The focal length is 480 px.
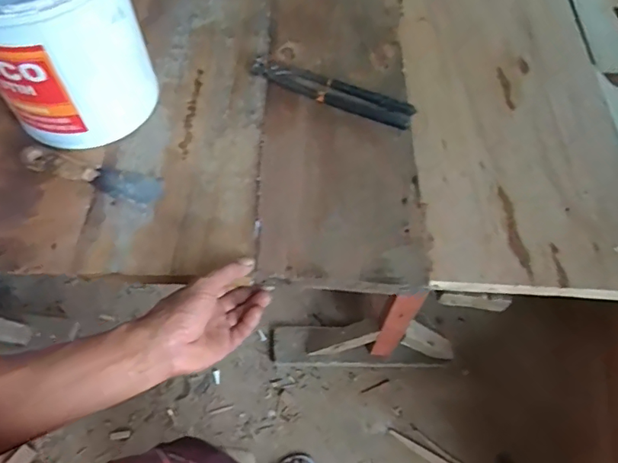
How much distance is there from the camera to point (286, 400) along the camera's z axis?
4.338 feet

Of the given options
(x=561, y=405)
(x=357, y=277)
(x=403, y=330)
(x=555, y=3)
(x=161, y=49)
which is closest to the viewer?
(x=357, y=277)

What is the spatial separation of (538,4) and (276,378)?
106.6cm

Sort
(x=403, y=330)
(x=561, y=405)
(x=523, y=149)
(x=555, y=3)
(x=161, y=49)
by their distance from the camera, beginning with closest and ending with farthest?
(x=523, y=149), (x=161, y=49), (x=555, y=3), (x=403, y=330), (x=561, y=405)

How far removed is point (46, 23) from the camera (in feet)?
1.46

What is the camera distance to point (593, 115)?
65.3 centimetres

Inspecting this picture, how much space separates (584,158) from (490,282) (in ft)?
0.76

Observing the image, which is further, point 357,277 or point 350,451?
point 350,451

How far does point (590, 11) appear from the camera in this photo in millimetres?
775

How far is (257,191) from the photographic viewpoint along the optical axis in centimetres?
56.3

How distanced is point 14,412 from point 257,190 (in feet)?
1.03

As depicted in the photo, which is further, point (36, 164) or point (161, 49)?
point (161, 49)

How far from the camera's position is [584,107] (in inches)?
25.98

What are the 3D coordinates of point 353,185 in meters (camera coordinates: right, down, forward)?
(0.054, -0.055, 0.576)

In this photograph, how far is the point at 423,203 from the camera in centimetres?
57.0

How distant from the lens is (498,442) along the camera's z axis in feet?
4.83

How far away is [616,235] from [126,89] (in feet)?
2.01

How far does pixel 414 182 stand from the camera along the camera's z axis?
0.58 metres

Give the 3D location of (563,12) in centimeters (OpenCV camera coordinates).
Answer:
(40.4, -34.8, 76.5)

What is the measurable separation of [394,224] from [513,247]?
14.0cm

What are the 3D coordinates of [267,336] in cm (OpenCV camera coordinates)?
(-12.0, 30.7, 140.4)

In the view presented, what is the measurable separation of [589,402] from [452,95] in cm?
107.2

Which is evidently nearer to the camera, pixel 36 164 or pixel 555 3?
pixel 36 164
